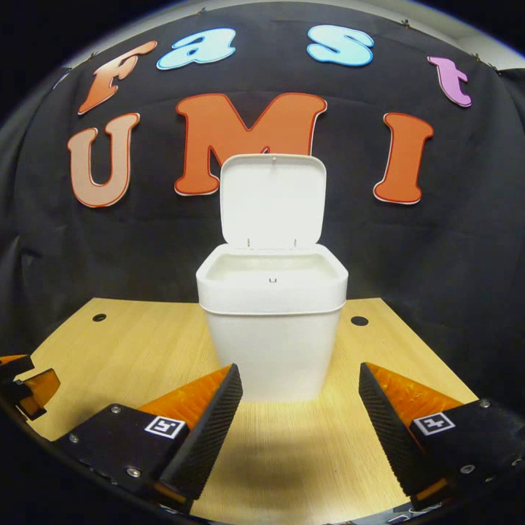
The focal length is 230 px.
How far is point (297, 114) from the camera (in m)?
0.42
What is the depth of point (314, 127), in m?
0.44
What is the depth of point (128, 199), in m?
0.47
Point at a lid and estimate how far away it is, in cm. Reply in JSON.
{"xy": [273, 184], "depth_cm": 38.0}
